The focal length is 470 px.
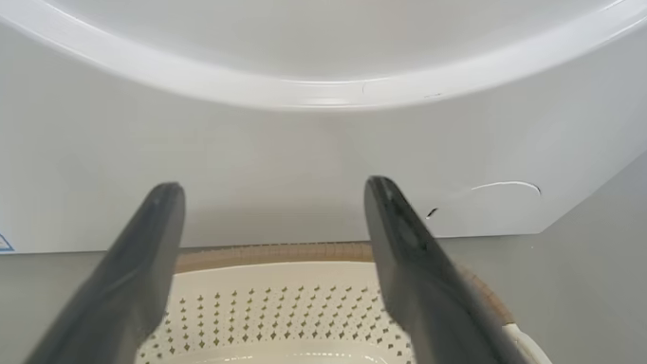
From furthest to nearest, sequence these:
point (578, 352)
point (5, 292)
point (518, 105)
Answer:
point (578, 352) > point (5, 292) > point (518, 105)

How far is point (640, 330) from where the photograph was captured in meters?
0.497

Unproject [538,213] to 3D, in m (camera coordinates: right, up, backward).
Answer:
(0.208, -0.029, -0.482)

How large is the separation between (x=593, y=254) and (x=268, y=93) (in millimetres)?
430

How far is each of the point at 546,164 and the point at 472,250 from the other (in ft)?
0.479

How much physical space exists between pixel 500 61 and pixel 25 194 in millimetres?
322

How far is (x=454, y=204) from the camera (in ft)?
1.402

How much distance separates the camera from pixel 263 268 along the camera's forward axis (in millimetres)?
305

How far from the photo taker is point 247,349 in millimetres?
396

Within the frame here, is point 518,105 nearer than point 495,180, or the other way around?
point 518,105

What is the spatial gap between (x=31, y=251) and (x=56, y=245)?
25mm

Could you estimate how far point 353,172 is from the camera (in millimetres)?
349

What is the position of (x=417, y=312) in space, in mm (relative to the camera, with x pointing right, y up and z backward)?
(15, -20, -79)

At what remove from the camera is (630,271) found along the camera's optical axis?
1.732 ft

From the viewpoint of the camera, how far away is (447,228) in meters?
0.473

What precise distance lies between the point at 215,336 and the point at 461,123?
0.241 metres

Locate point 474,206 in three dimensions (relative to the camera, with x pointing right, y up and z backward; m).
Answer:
(0.134, -0.020, -0.438)

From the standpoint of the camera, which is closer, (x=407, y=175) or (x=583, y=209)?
(x=407, y=175)

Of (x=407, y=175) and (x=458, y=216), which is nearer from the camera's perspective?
(x=407, y=175)

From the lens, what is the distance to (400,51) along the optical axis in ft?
0.870

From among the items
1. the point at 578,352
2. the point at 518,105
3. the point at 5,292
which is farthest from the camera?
the point at 578,352

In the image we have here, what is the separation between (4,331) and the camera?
369 mm

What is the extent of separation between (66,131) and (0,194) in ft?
0.329
